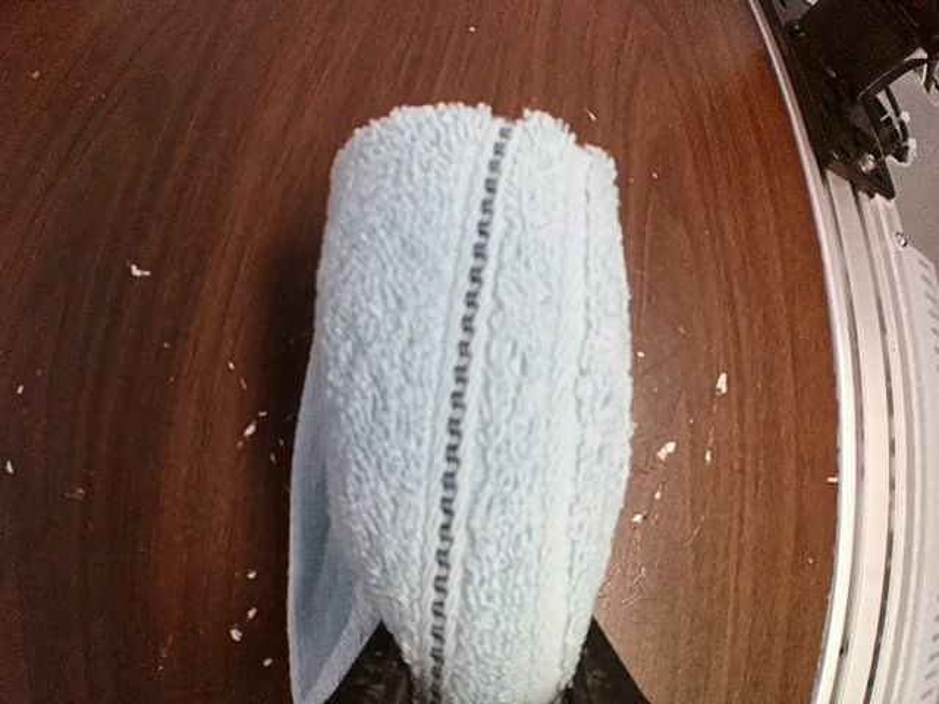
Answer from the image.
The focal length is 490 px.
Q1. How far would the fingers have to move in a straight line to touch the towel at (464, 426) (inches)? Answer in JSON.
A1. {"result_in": 2.0}

